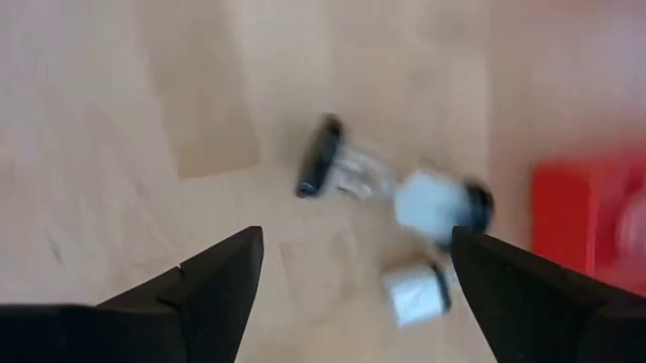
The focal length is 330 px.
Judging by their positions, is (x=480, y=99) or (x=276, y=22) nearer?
(x=276, y=22)

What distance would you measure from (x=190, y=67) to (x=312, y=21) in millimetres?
71

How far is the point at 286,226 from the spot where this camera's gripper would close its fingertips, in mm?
104

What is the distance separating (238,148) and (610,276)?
0.261 m

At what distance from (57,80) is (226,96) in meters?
0.086

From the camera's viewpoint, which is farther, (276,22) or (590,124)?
(590,124)

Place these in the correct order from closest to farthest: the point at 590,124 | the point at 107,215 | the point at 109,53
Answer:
1. the point at 109,53
2. the point at 107,215
3. the point at 590,124

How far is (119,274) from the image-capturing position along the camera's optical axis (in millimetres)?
200

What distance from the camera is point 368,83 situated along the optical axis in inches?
7.53

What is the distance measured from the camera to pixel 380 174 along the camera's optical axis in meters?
0.206

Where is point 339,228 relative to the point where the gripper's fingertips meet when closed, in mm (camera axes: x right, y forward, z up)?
(-1, 103, -11)

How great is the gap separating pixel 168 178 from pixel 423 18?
174 mm

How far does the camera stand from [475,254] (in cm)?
9.0

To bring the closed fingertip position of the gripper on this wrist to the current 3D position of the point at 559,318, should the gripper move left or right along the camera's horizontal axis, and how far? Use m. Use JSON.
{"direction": "right", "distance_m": 0.035}

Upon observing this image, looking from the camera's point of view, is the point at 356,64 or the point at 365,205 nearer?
the point at 356,64

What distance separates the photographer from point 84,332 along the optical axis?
0.125ft

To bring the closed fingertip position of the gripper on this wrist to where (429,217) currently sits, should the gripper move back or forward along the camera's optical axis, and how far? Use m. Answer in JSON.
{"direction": "forward", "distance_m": 0.076}

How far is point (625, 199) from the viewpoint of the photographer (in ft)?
0.736

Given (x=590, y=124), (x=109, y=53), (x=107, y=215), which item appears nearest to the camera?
(x=109, y=53)

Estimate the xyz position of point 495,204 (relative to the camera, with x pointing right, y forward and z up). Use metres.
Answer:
(0.116, 0.223, -0.015)

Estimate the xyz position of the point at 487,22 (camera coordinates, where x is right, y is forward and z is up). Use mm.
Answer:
(95, 192, 95)

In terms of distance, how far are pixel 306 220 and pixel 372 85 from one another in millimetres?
92

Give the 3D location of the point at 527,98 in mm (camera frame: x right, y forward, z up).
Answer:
(129, 207, 54)

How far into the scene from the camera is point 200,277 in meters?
0.069

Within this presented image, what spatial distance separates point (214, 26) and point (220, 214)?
10.5 cm

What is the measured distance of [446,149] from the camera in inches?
8.20

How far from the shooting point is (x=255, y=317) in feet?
0.720
